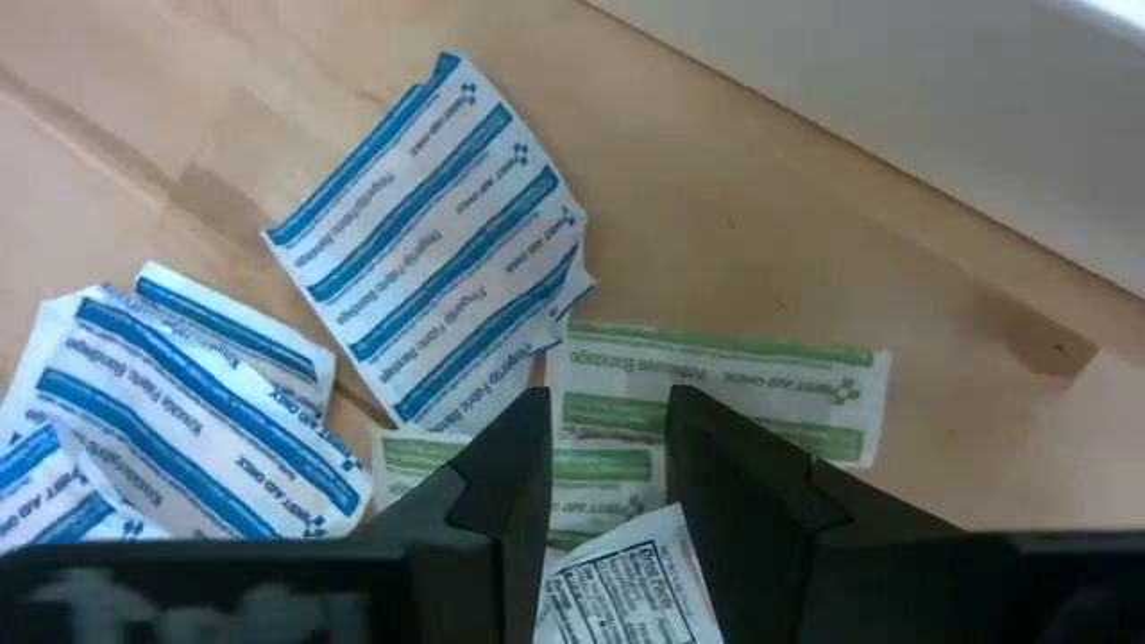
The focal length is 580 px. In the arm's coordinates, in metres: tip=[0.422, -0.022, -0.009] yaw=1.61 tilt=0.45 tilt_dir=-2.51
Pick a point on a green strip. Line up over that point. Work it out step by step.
Green strip: pixel (627, 414)
Going straight down, the gripper lands at: (626, 416)
Error right in the picture ~ 0.000 m
Error up in the picture ~ 0.001 m
Picture right, in the arm's axes = (cos(yaw), sin(yaw)) = (cos(1.61), sin(1.61)) = (-0.039, 0.999)
Picture up, in the arm's axes = (-sin(yaw), cos(yaw)) = (-0.999, -0.039)
Move = error right * picture right + error up * picture up = 0.000 * (-0.039, 0.999) + 0.001 * (-0.999, -0.039) = (-0.001, 0.000) m
New position = tip + move = (0.422, -0.022) + (-0.001, 0.000) = (0.421, -0.022) m
Distance to move = sqrt((-0.001)**2 + 0.000**2) = 0.001 m
Lined up before moving (within 0.02 m)? 0.001 < 0.02, so yes
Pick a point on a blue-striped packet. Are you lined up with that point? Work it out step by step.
Blue-striped packet: pixel (426, 251)
Going straight down, the gripper lands at: (626, 416)
Error right in the picture ~ -0.042 m
Error up in the picture ~ 0.034 m
Picture right, in the arm's axes = (cos(yaw), sin(yaw)) = (cos(1.61), sin(1.61)) = (-0.039, 0.999)
Picture up, in the arm's axes = (-sin(yaw), cos(yaw)) = (-0.999, -0.039)
Move = error right * picture right + error up * picture up = -0.042 * (-0.039, 0.999) + 0.034 * (-0.999, -0.039) = (-0.032, -0.043) m
New position = tip + move = (0.422, -0.022) + (-0.032, -0.043) = (0.390, -0.065) m
Distance to move = sqrt((-0.032)**2 + (-0.043)**2) = 0.054 m
Lined up (within 0.02 m)? 0.054 >= 0.02, so no
